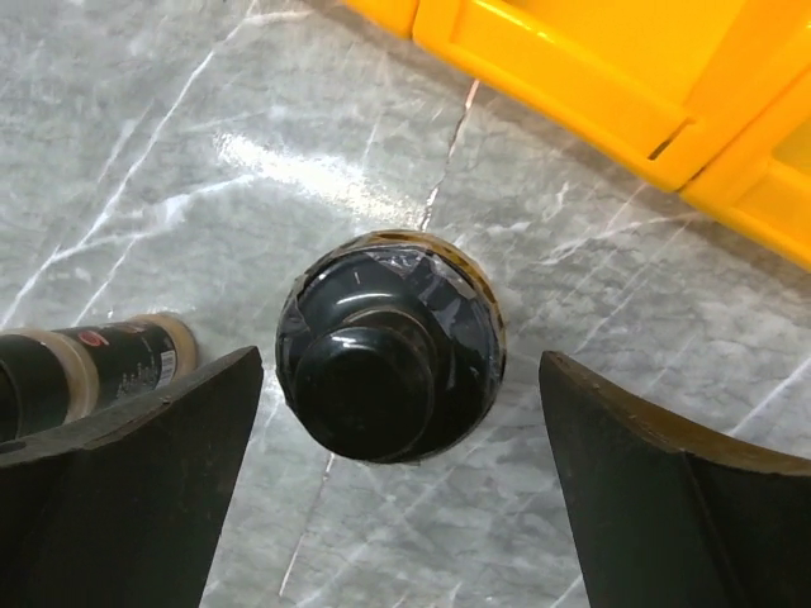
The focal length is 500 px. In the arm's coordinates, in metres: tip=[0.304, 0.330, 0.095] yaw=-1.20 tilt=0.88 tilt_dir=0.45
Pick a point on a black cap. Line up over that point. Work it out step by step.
Black cap: pixel (364, 376)
Going straight down, the gripper lands at: (397, 363)
Gap right in the image ≈ 0.003 m
Gap up in the image ≈ 0.006 m, ignoring height (the point only appears below the landing spot because of the viewpoint)
Image right, in the arm's axes = (cos(yaw), sin(yaw)) = (cos(-1.20), sin(-1.20)) = (0.362, -0.932)
Image up, in the arm's axes = (-sin(yaw), cos(yaw)) = (0.932, 0.362)
Move = gap right * image right + gap up * image up = 0.003 * (0.362, -0.932) + 0.006 * (0.932, 0.362) = (0.007, -0.001) m
Goal = tip + move = (0.304, 0.330) + (0.007, -0.001) = (0.311, 0.329) m
Distance to move = sqrt(0.007^2 + (-0.001)^2) = 0.007 m
Lined up before the move (within 0.02 m)? 0.007 < 0.02, so yes
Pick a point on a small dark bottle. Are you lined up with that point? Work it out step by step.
Small dark bottle: pixel (393, 354)
Going straight down, the gripper lands at: (397, 363)
Gap right in the image ≈ 0.008 m
Gap up in the image ≈ 0.011 m
Image right, in the arm's axes = (cos(yaw), sin(yaw)) = (cos(-1.20), sin(-1.20)) = (0.362, -0.932)
Image up, in the arm's axes = (-sin(yaw), cos(yaw)) = (0.932, 0.362)
Move = gap right * image right + gap up * image up = 0.008 * (0.362, -0.932) + 0.011 * (0.932, 0.362) = (0.013, -0.003) m
Goal = tip + move = (0.304, 0.330) + (0.013, -0.003) = (0.317, 0.327) m
Distance to move = sqrt(0.013^2 + (-0.003)^2) = 0.013 m
Lined up (within 0.02 m)? 0.013 < 0.02, so yes
